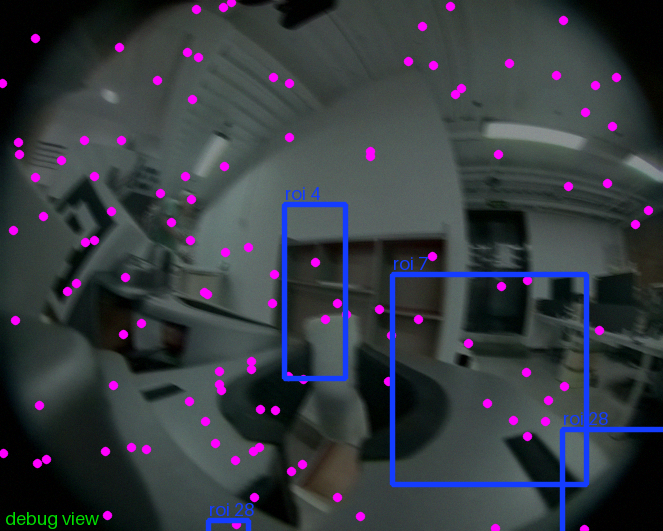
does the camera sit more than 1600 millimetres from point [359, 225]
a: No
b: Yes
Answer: a
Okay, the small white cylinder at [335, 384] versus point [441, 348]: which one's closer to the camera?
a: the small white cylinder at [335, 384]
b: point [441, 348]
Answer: a
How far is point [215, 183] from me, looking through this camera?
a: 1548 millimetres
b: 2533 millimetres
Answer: b
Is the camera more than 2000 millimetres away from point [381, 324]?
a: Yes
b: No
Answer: b
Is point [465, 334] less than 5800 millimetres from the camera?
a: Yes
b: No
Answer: a
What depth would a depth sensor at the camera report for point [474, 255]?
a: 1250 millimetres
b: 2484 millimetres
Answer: b
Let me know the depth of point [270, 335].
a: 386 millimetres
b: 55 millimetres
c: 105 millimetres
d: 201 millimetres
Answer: c
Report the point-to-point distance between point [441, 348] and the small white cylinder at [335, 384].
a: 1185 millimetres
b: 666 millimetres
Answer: b
